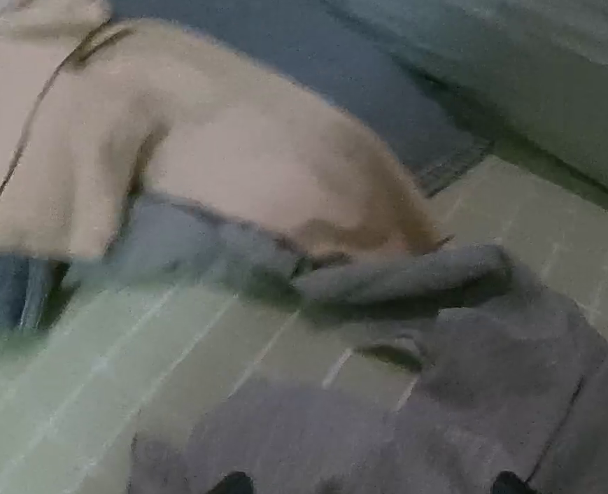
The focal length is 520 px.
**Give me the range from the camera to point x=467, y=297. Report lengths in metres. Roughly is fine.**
0.27

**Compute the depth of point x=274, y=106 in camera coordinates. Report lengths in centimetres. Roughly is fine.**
31

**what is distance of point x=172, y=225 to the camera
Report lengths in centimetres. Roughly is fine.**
31

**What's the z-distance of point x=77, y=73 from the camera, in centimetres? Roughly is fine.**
29

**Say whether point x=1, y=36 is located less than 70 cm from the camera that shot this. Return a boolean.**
True

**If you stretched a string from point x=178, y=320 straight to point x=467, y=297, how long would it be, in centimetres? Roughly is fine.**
16

